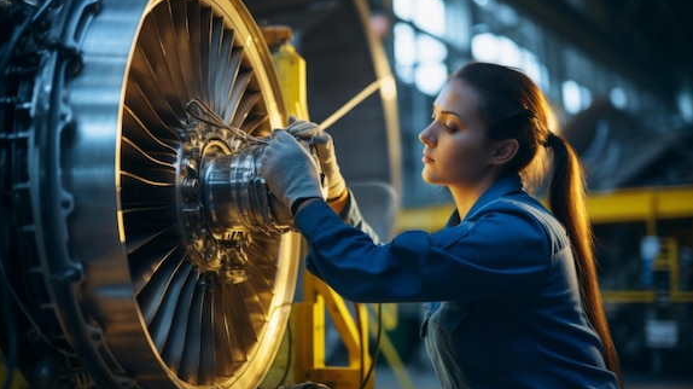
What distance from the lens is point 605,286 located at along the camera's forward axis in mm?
7122

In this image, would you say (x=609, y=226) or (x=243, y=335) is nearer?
(x=243, y=335)

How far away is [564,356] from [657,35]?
15476mm

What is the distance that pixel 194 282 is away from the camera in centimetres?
154

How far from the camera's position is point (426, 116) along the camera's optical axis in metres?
10.2

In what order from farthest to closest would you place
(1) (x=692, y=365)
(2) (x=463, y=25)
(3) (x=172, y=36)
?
(2) (x=463, y=25), (1) (x=692, y=365), (3) (x=172, y=36)

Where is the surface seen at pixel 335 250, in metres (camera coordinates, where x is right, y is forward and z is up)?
(-0.02, 1.25, -0.10)

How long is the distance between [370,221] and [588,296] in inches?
100

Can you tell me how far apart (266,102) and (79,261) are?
31.6 inches

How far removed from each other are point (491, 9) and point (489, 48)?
0.94m

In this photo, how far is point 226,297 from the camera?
1671mm

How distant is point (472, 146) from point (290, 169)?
37 centimetres

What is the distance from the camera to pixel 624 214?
6620 mm

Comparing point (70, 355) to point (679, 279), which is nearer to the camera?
point (70, 355)

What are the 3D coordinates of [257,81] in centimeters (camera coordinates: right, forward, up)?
(-23, 186, 29)

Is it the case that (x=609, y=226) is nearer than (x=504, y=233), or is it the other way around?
(x=504, y=233)

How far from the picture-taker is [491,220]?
128 cm

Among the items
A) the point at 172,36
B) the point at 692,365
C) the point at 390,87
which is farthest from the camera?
the point at 692,365

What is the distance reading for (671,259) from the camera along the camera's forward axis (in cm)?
633

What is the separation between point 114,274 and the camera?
47.3 inches

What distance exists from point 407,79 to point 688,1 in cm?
709

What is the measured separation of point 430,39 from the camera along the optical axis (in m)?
10.7

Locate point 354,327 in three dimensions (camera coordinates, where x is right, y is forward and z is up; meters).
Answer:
(0.02, 2.27, -0.42)
